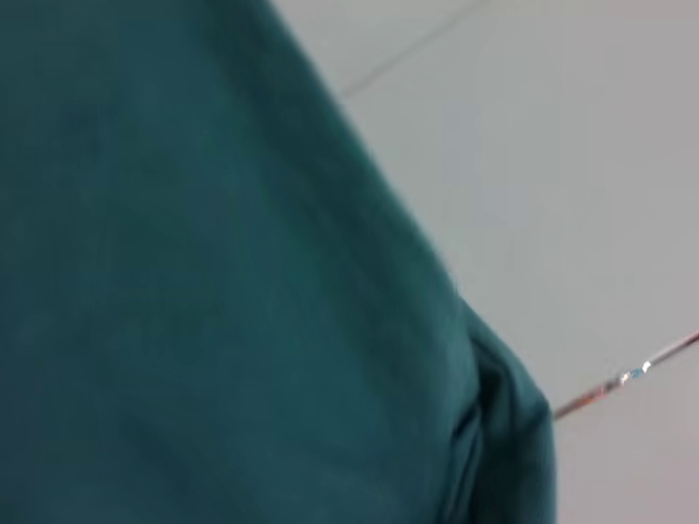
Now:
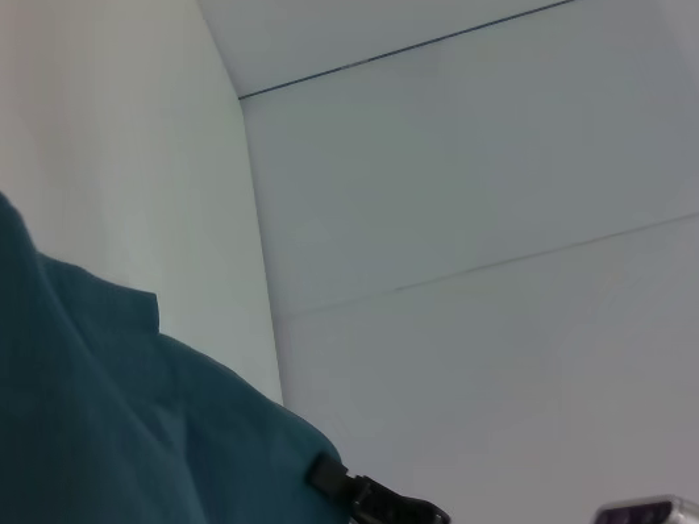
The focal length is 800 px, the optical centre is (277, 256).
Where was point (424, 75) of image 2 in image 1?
out of view
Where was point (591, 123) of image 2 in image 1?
out of view
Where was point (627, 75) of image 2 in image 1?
out of view
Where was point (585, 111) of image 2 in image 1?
out of view
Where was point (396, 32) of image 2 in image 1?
out of view
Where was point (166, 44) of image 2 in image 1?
out of view
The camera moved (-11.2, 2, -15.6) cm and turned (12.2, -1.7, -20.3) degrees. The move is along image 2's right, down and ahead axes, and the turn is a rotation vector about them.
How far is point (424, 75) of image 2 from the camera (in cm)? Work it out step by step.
Match in image 1: out of view, so can't triangulate
Depth by eye ≈ 111.6 cm
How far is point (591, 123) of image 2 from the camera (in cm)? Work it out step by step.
Match in image 1: out of view, so can't triangulate
Depth by eye ≈ 100.9 cm
